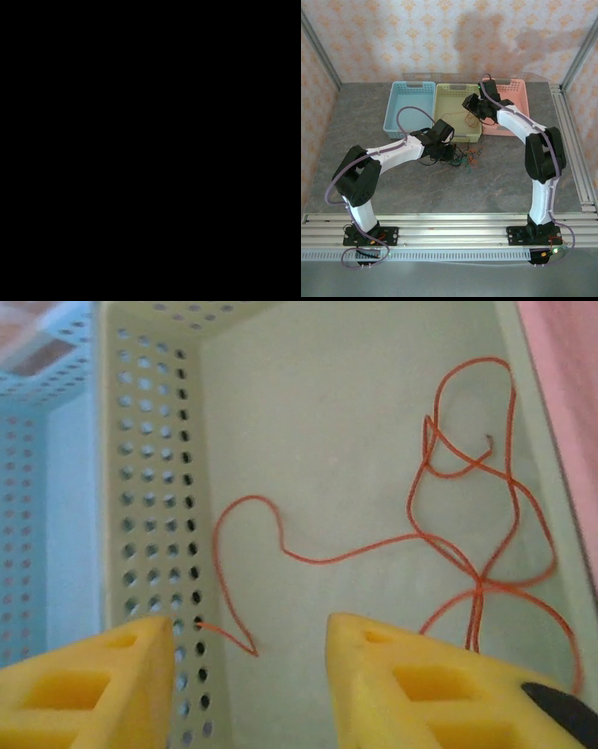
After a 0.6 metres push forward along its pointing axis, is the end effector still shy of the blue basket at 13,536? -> no
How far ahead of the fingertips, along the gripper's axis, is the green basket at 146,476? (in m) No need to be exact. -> The approach depth from the fingertips to the green basket at 146,476 is about 0.19 metres.
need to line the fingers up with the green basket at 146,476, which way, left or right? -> In the photo, the green basket at 146,476 is found to the left of the gripper.
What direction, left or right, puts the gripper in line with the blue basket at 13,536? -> To bring the tool in line with the blue basket at 13,536, nudge it left.
